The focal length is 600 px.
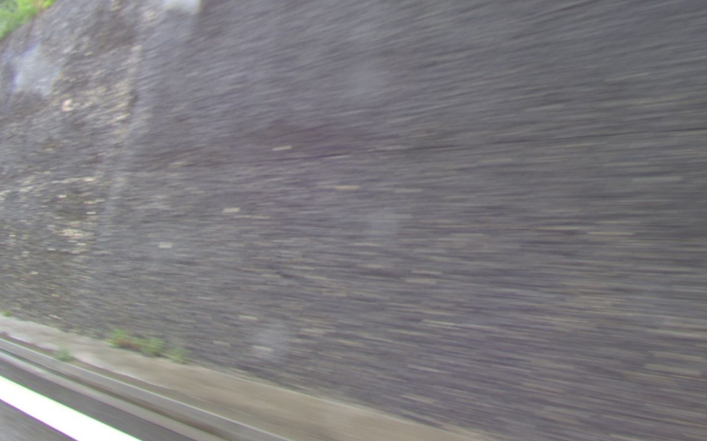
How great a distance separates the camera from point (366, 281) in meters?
4.75

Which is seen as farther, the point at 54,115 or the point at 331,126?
the point at 54,115

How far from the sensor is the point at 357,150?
518 cm

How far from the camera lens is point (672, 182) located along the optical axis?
3.59m

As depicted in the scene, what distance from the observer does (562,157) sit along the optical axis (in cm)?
400

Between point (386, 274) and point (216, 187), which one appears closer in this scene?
point (386, 274)

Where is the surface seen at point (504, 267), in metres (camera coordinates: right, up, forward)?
(1.00, -0.30, 4.05)

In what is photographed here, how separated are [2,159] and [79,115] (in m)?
3.67

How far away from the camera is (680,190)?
3.48m

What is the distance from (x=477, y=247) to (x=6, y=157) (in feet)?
36.3

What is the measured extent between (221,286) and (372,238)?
1.84m

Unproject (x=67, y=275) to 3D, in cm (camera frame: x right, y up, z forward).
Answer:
(-404, -77, 824)

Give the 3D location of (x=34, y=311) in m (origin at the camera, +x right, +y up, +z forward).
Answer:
(-4.78, -1.33, 8.68)

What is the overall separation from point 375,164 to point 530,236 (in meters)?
1.54

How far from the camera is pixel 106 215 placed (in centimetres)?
793

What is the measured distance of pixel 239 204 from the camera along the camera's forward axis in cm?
602

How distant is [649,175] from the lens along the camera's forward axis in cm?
361

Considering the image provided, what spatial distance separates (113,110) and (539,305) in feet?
24.1

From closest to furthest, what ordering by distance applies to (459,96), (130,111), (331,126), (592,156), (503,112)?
(592,156), (503,112), (459,96), (331,126), (130,111)

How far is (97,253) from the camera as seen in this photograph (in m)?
7.87

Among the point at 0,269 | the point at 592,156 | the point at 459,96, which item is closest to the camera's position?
the point at 592,156

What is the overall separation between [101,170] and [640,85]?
23.2 feet

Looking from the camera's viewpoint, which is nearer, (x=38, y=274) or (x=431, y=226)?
(x=431, y=226)
